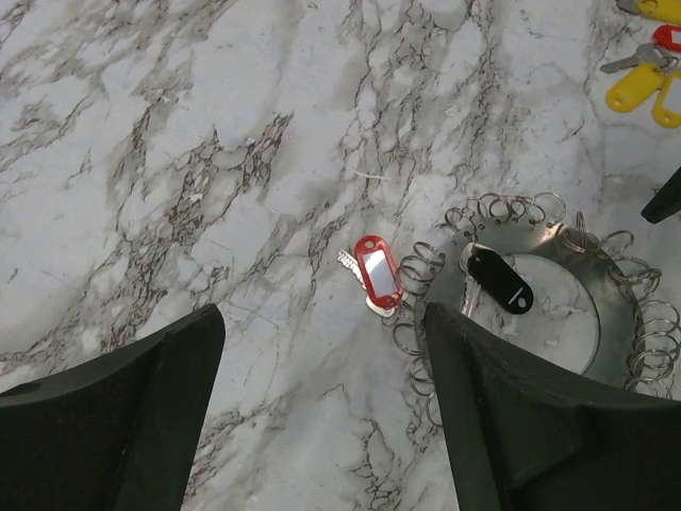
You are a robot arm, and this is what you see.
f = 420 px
To guard the red-tagged key located at (372, 252) against a sideways collision with the black-tagged key located at (487, 268), on which side of the red-tagged key located at (372, 252) should a bumper go, left or right? Answer: right
Which side of the frame, left or right, is free of the black-tagged key located at (487, 268)? Answer: left
Which side of the red-tagged key located at (372, 252), left or right in the camera view, faces away from the yellow-tagged key located at (644, 80)? Answer: left
If objects in the photo were listed from top to bottom, which of the yellow-tagged key located at (644, 80) or the red-tagged key located at (372, 252) would come earlier? Answer: the yellow-tagged key
If the hand sits mid-frame, which side of it, left or right, has more room to spare because of the yellow-tagged key located at (644, 80)? Answer: left
